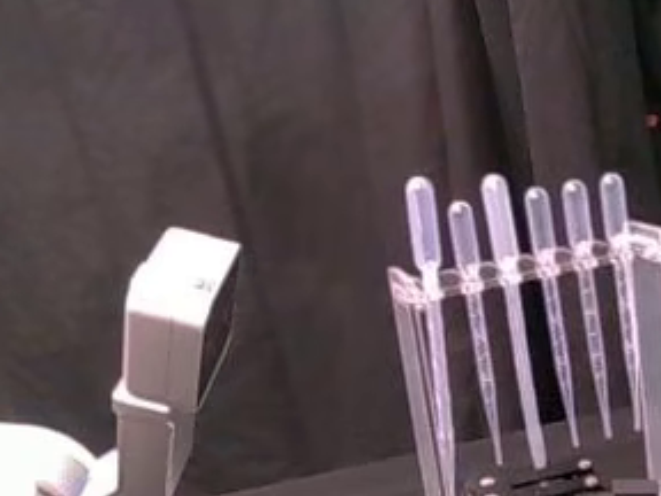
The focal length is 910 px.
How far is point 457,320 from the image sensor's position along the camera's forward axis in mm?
990

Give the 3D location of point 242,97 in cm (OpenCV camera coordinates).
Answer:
(-10.8, -19.0, 117.5)

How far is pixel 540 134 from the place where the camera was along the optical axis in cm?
85.6

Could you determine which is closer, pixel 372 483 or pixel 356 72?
pixel 372 483

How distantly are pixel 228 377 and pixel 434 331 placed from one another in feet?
2.557

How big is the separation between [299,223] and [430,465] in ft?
2.273

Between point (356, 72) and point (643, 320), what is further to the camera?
point (356, 72)

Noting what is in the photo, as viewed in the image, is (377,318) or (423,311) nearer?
(423,311)

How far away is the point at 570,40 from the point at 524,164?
0.155 metres

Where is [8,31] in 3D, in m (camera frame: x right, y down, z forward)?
(-0.401, -0.272, 1.194)

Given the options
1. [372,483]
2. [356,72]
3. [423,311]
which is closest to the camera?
[423,311]

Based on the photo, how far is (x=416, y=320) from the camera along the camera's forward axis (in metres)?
0.498

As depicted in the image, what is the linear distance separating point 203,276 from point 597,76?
0.666 metres

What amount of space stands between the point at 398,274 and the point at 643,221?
1.488 feet

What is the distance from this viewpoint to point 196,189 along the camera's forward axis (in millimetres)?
1207

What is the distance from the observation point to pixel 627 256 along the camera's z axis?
518 millimetres

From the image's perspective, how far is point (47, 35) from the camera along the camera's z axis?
1.189 metres

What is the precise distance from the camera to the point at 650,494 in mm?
343

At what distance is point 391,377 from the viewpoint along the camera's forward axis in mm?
1231

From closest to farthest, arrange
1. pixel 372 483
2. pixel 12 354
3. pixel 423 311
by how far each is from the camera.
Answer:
pixel 423 311 < pixel 372 483 < pixel 12 354

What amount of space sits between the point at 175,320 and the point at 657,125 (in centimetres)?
98.0

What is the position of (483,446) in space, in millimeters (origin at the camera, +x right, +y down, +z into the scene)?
(123, 160, 710)

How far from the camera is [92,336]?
1268 mm
